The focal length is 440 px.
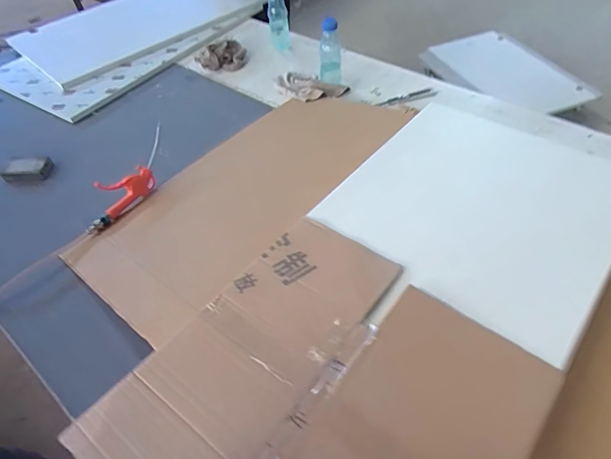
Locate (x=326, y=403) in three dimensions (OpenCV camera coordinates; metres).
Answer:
(0.026, 0.215, 0.547)

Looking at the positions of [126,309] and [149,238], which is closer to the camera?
[126,309]

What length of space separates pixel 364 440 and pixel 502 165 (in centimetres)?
63.8

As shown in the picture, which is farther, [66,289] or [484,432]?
[66,289]

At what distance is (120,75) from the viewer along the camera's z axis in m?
1.34

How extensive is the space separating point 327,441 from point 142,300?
447 millimetres

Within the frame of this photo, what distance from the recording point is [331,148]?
96.2cm

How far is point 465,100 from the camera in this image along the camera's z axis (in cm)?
124.0

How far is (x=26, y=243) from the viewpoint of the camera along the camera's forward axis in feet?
4.25

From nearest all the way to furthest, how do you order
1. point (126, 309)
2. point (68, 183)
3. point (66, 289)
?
point (126, 309) → point (66, 289) → point (68, 183)

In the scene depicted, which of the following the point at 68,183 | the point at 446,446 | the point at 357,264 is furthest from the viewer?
the point at 68,183

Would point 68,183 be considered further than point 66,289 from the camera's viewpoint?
Yes

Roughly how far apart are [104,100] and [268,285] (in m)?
0.94

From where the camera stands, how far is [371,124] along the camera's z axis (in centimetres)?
107.2

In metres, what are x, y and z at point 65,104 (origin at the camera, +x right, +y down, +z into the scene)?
(-0.696, -0.362, 1.280)

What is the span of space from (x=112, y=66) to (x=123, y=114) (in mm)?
184

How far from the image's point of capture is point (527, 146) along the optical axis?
894 mm

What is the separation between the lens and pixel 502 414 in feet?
1.74

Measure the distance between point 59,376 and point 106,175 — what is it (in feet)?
1.95

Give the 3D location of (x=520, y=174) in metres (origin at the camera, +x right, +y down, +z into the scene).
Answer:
(0.437, -0.112, 0.897)

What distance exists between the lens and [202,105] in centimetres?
130.2

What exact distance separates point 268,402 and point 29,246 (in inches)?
42.50

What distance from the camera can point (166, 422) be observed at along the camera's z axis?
1.799 feet
